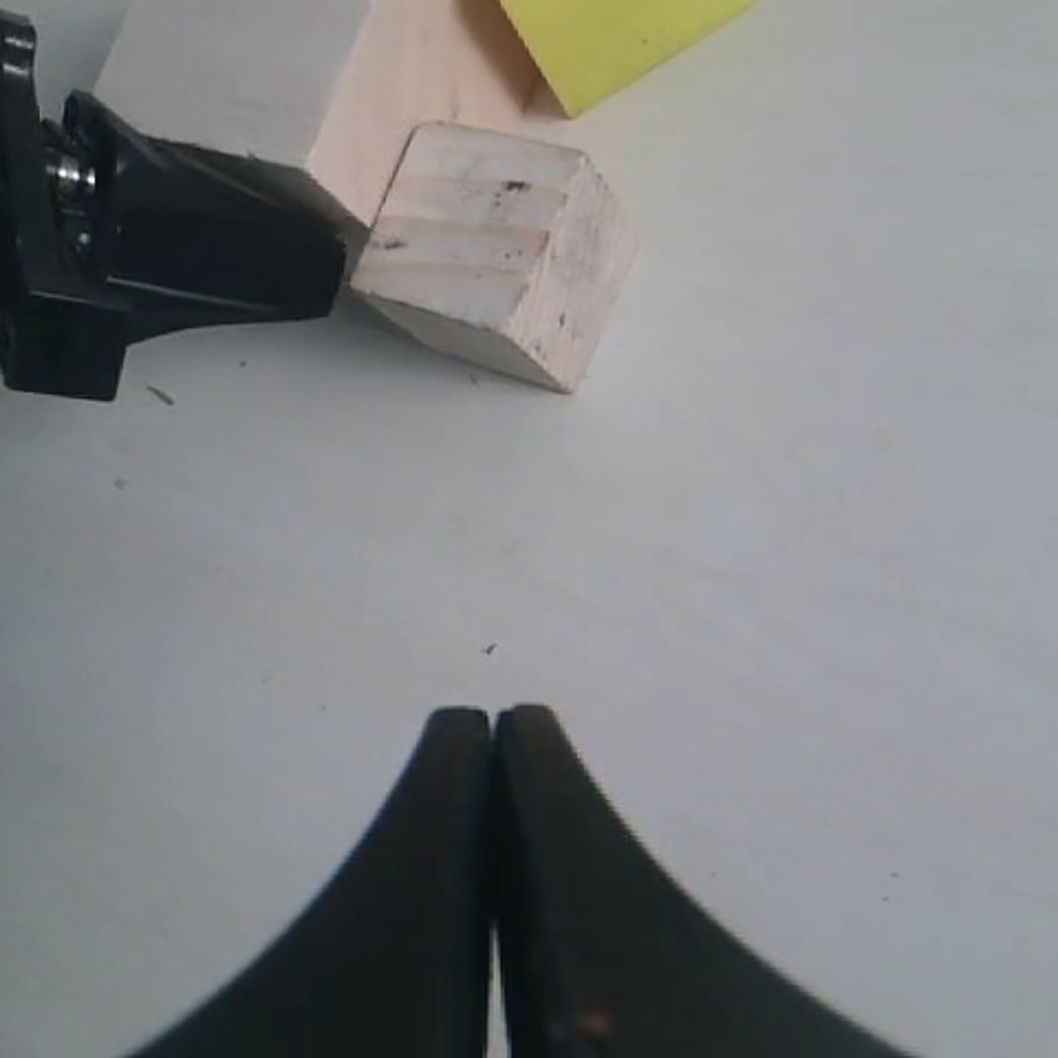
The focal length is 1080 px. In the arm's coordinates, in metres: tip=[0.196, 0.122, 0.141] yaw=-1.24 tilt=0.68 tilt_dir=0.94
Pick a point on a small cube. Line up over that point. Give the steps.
Small cube: pixel (499, 254)
Going straight down, the gripper lands at: (751, 742)
Gap right in the image ≈ -0.050 m
Gap up in the image ≈ 0.117 m
Image right, in the arm's axes = (cos(yaw), sin(yaw)) = (cos(-1.24), sin(-1.24)) = (0.325, -0.946)
Image up, in the arm's axes = (-sin(yaw), cos(yaw)) = (0.946, 0.325)
Move = gap right × image right + gap up × image up = -0.050 × (0.325, -0.946) + 0.117 × (0.946, 0.325) = (0.094, 0.085) m
Goal = tip + move = (0.196, 0.122) + (0.094, 0.085) = (0.290, 0.207) m
Length of the move = √(0.094² + 0.085²) = 0.127 m
Lined up already (within 0.02 m)? 0.127 ≥ 0.02, so no
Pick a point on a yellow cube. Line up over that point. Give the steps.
Yellow cube: pixel (594, 45)
Going straight down, the gripper lands at: (751, 742)
Gap right in the image ≈ -0.037 m
Gap up in the image ≈ 0.189 m
Image right, in the arm's axes = (cos(yaw), sin(yaw)) = (cos(-1.24), sin(-1.24)) = (0.325, -0.946)
Image up, in the arm's axes = (-sin(yaw), cos(yaw)) = (0.946, 0.325)
Move = gap right × image right + gap up × image up = -0.037 × (0.325, -0.946) + 0.189 × (0.946, 0.325) = (0.167, 0.096) m
Goal = tip + move = (0.196, 0.122) + (0.167, 0.096) = (0.363, 0.218) m
Length of the move = √(0.167² + 0.096²) = 0.193 m
Lined up already (within 0.02 m)? 0.193 ≥ 0.02, so no
